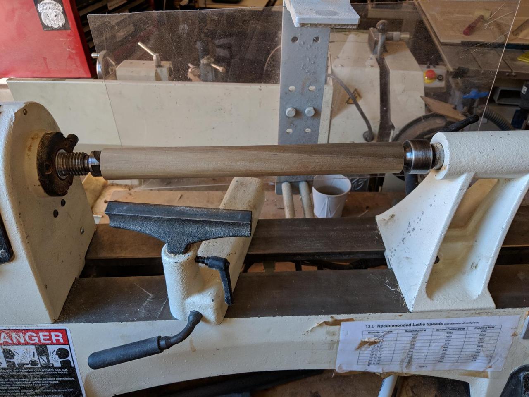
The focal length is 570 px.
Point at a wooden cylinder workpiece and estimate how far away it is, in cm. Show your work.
Location: (250, 161)
Endpoints: (102, 163), (402, 156)
Span in the image = √((402 − 102)² + (163 − 156)²) = 300 px
Physical span ≈ 40.8 cm
Distance from the camera = focal length × physical span / span in the image = 570 × 40.8 / 300 = 77.5 cm
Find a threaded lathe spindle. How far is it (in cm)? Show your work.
Location: (72, 163)
Endpoints: (55, 163), (88, 164)
Span in the image = √((88 − 55)² + (164 − 163)²) = 33 px
Physical span ≈ 4.5 cm
Distance from the camera = focal length × physical span / span in the image = 570 × 4.5 / 33 = 77.7 cm
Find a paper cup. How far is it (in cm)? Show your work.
Location: (330, 194)
Endpoints: (324, 217), (335, 173)
Span in the image = √((335 − 324)² + (217 − 173)²) = 45 px
Physical span ≈ 10.0 cm
Distance from the camera = focal length × physical span / span in the image = 570 × 10.0 / 45 = 126.7 cm
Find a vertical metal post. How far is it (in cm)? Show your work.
Location: (301, 84)
Endpoints: (280, 192), (306, 27)
Span in the image = √((306 − 280)² + (192 − 27)²) = 167 px
Physical span ≈ 33.6 cm
Distance from the camera = focal length × physical span / span in the image = 570 × 33.6 / 167 = 114.7 cm
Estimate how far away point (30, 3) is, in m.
1.227
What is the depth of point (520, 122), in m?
1.606
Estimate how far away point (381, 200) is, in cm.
135.8
